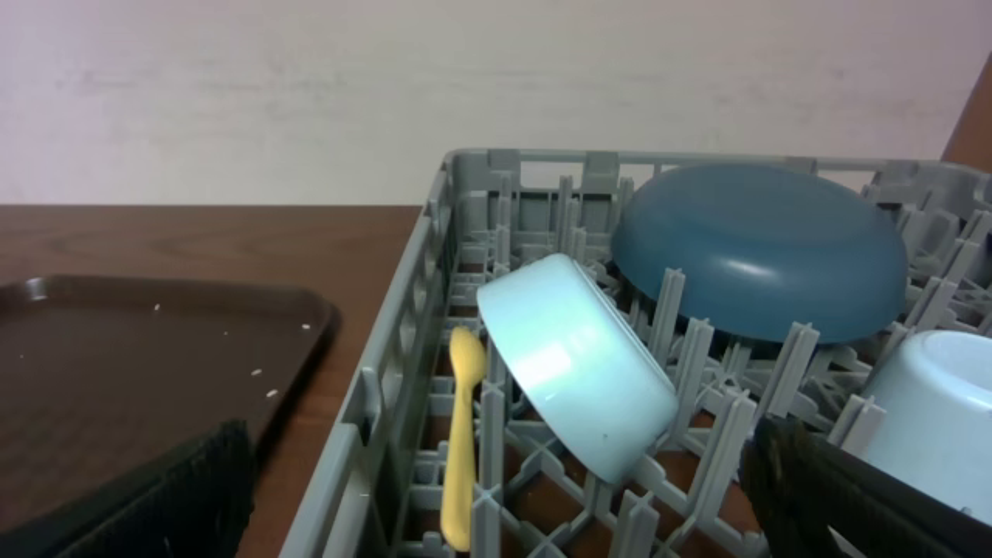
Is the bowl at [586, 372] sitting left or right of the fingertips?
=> Right.
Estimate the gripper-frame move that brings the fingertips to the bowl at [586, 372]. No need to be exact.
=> Right 4 cm / down 5 cm / forward 10 cm.
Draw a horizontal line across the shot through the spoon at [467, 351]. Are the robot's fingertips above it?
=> No.
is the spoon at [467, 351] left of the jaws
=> Yes.
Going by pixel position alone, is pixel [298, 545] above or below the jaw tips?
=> Below.
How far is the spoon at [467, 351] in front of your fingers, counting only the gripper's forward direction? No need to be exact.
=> 20 cm.
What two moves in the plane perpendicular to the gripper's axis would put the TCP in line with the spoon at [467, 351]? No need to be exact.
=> Left 2 cm / down 11 cm.
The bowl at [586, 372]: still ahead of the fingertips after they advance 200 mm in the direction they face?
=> No.
